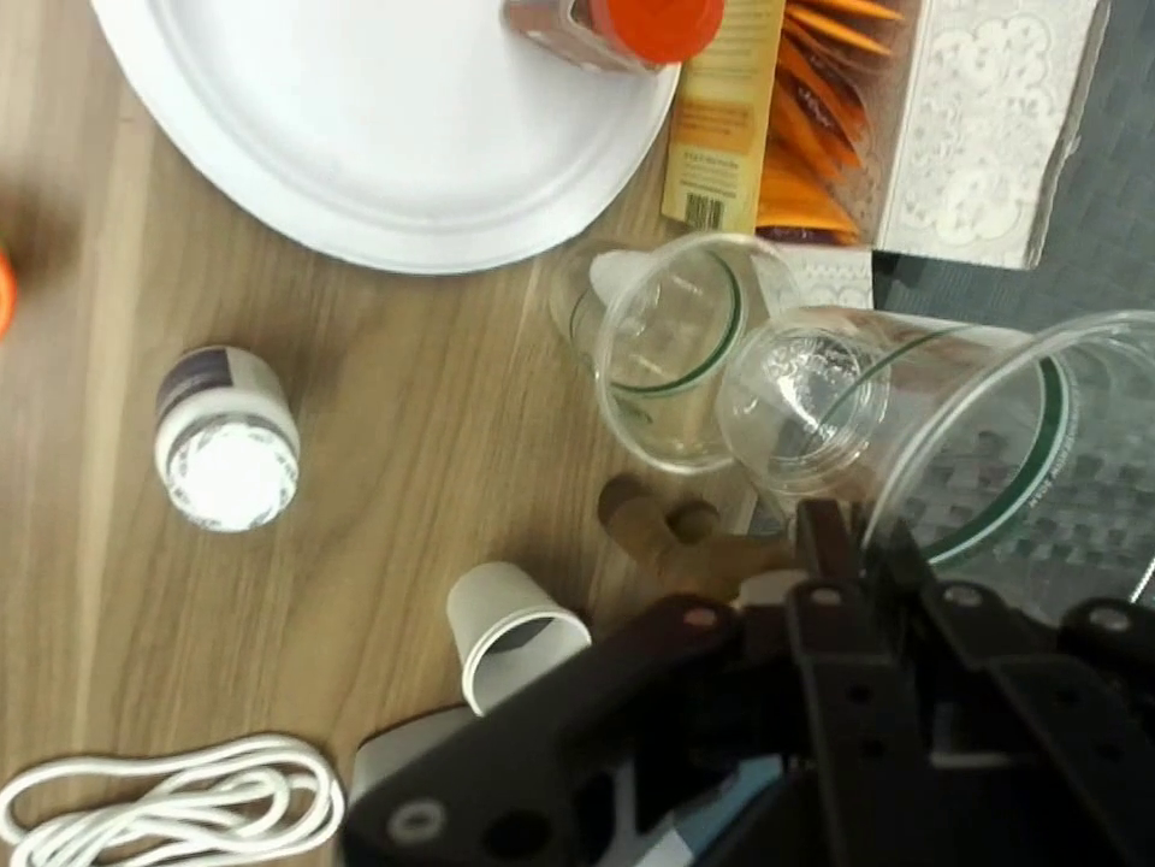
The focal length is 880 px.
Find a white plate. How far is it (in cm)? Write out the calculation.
Pixel: (391, 128)
Edge pixels: (169, 136), (655, 136)
Size in pixels = 655 − 169 = 486 px
True size ≈ 18.9 cm
Distance from the camera = focal length × true size ÷ size in pixels = 880 × 18.9 ÷ 486 = 34.2 cm
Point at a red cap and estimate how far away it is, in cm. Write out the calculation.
Pixel: (653, 37)
Edge pixels: (598, 31), (716, 31)
Size in pixels = 716 − 598 = 118 px
True size ≈ 3.9 cm
Distance from the camera = focal length × true size ÷ size in pixels = 880 × 3.9 ÷ 118 = 29.1 cm
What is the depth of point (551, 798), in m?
0.089
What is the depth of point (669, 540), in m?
0.435
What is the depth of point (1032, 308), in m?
0.625
